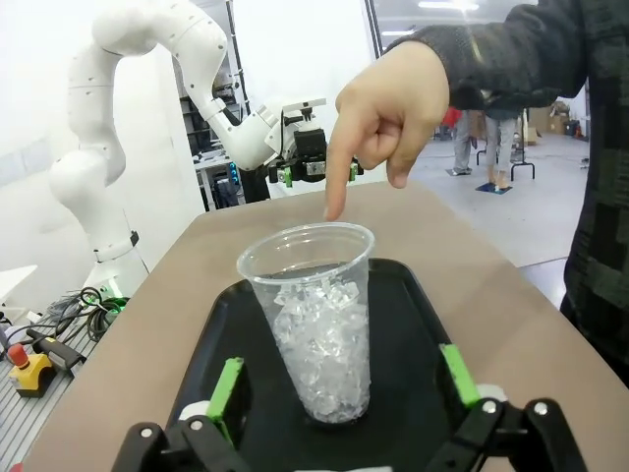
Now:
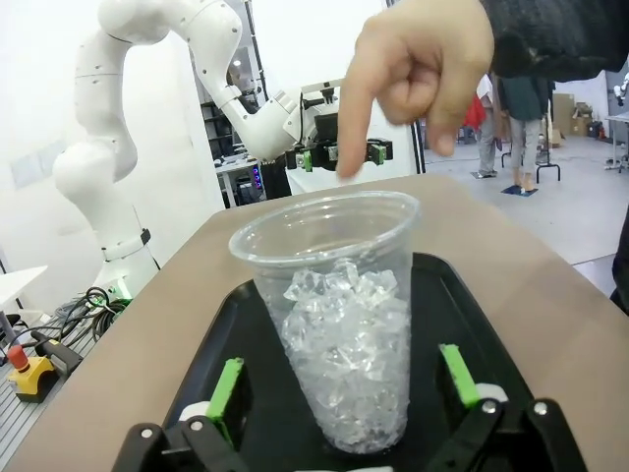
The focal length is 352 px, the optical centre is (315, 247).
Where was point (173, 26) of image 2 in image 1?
[162, 40]
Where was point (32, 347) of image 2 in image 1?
[29, 345]
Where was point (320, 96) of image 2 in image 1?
[300, 114]
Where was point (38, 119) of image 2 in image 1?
[22, 117]
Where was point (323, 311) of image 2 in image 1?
[305, 314]
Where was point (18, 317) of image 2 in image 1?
[1, 314]
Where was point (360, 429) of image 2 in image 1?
[332, 402]
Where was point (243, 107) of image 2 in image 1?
[227, 119]
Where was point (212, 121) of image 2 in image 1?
[190, 115]
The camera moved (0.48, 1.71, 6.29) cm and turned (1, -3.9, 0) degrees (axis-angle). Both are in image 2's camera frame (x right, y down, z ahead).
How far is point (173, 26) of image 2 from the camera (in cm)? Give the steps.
Match in image 1: (162, 40)
Lens distortion: too large to triangulate
Estimated depth ≈ 53.5 cm
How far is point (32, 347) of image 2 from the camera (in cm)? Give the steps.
Match in image 1: (29, 345)
Lens distortion: too large to triangulate
Estimated depth ≈ 57.4 cm
